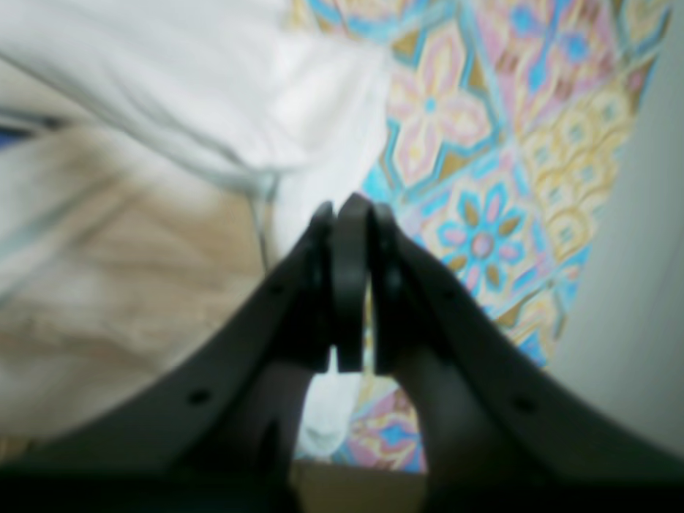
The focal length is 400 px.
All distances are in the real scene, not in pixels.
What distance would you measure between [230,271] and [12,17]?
14.6cm

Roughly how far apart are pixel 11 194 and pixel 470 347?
0.723 feet

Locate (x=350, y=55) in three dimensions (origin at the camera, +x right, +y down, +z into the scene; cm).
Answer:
(0.5, -10.8, 21.5)

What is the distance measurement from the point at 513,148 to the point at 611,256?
0.117m

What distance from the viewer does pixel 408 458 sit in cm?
26.9

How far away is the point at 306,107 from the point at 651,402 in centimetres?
35.6

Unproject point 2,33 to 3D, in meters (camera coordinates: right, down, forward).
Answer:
(-0.148, -0.098, 0.179)

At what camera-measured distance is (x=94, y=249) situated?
20.5cm

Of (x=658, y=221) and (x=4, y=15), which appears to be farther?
(x=658, y=221)

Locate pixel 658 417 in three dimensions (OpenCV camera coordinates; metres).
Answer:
(0.266, 0.136, 0.324)

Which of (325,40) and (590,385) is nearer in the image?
(325,40)

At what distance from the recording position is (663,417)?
326 millimetres

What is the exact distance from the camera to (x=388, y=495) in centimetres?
26.6

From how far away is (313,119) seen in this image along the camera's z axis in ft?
0.710

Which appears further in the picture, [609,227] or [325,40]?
[609,227]

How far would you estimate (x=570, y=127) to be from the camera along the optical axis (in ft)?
0.838

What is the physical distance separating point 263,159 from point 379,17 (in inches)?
3.90

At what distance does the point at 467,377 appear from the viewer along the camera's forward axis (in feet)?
0.200

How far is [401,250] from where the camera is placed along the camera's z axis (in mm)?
97

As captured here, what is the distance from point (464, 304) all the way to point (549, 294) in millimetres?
231

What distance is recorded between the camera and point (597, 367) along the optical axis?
0.297 metres
